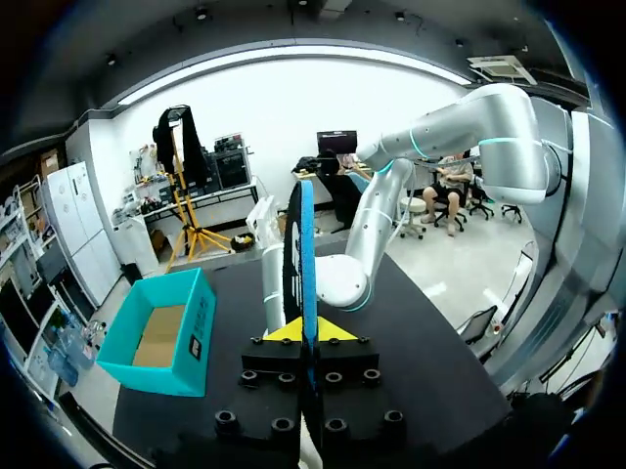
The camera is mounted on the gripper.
Q: Pick the farther one: the spot at pixel 197,375 or the spot at pixel 287,173.
A. the spot at pixel 287,173
B. the spot at pixel 197,375
A: A
Q: Pick the farther one: the spot at pixel 470,304 or the spot at pixel 306,102.
A. the spot at pixel 306,102
B. the spot at pixel 470,304
A: A
Q: Camera distance of the spot at pixel 211,129?
A. 1.4 metres
B. 3.9 metres
C. 0.8 metres
D. 2.3 metres
A: D
